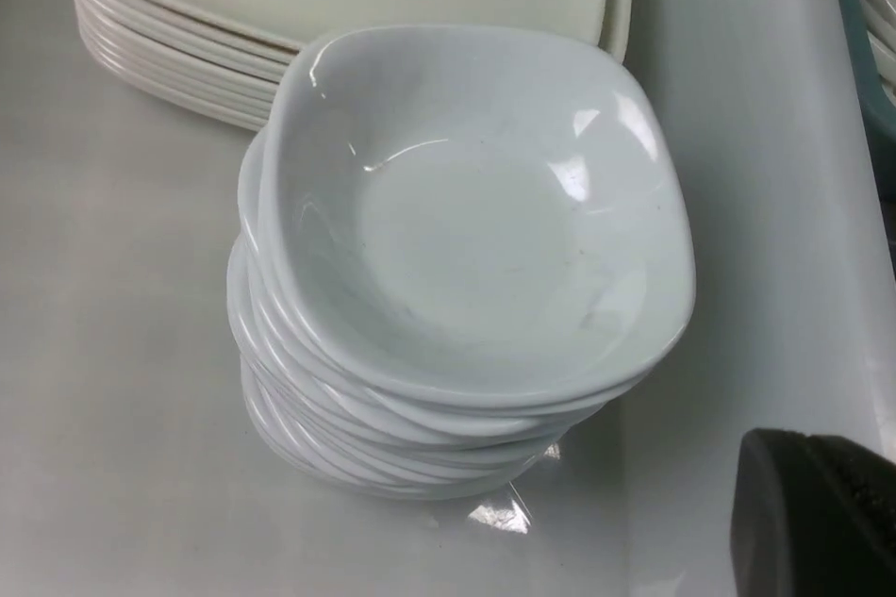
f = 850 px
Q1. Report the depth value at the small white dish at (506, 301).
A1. Depth: 25.9cm.

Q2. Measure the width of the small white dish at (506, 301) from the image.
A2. Around 12.7cm across.

